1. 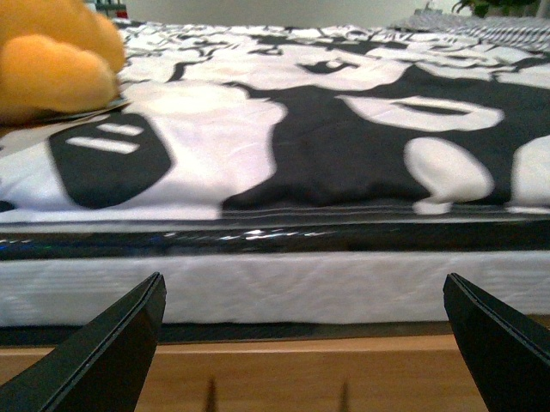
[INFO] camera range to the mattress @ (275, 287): 0.186 m
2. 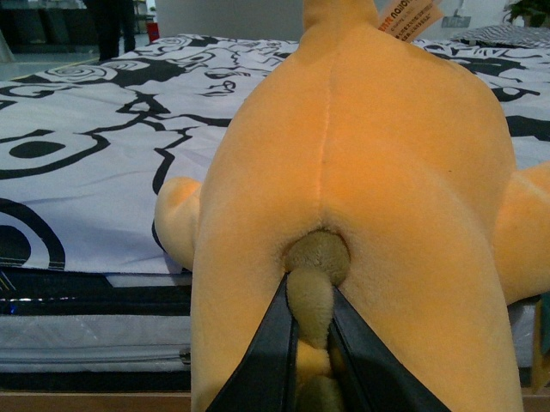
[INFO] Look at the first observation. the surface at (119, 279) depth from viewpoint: 0.176 m
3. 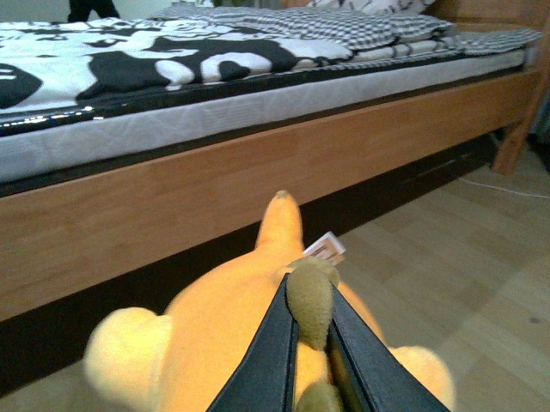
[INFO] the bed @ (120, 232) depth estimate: 0.491 m
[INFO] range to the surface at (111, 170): 0.452 m
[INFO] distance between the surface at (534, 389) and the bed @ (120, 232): 0.781 m
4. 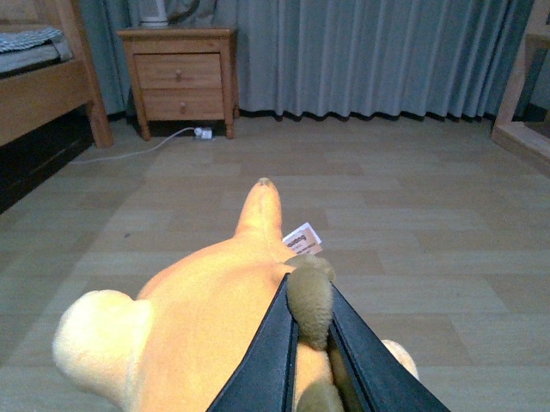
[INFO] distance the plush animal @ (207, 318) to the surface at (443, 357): 0.717 m
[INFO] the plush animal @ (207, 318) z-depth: 0.132 m
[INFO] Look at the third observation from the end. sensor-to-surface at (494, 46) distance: 1.129 m
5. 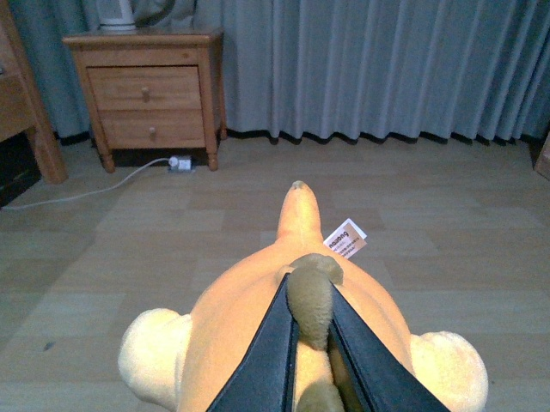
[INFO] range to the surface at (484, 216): 1.127 m
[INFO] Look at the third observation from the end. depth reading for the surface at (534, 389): 0.631 m
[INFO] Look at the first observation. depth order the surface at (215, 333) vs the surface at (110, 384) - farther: the surface at (215, 333)
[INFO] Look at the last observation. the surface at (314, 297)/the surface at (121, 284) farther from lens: the surface at (121, 284)
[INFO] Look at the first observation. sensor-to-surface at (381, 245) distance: 0.180 m
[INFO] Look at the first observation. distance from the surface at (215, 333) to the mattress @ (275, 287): 0.043 m
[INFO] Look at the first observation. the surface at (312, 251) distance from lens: 0.179 m
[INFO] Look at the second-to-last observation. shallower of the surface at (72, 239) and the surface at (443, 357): the surface at (443, 357)
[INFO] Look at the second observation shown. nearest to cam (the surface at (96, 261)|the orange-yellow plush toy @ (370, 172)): the orange-yellow plush toy @ (370, 172)
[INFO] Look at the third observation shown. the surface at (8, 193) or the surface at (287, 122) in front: the surface at (8, 193)
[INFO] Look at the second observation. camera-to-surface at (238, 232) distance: 0.096 m
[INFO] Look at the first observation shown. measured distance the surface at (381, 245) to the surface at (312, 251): 0.037 m
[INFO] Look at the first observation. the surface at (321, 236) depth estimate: 0.176 m
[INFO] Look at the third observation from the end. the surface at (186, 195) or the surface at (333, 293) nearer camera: the surface at (333, 293)
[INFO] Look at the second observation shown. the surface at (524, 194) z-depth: 0.130 m
